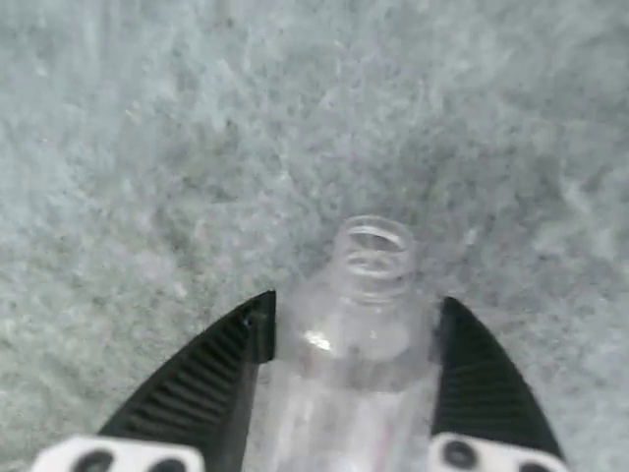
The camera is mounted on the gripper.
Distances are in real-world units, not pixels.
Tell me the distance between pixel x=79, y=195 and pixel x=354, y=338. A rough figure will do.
A string stretched from pixel x=79, y=195 to pixel x=354, y=338 would measure 9 cm.
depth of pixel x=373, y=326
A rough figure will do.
The distance between the lens and pixel x=373, y=326 is 12 cm.
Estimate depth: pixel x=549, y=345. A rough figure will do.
The depth of pixel x=549, y=345 is 13 cm.
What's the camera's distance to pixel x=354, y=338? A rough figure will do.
Pixel x=354, y=338 has a depth from the camera of 12 cm.
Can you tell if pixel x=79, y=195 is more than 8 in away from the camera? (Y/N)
N
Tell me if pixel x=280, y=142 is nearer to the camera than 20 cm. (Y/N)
Y
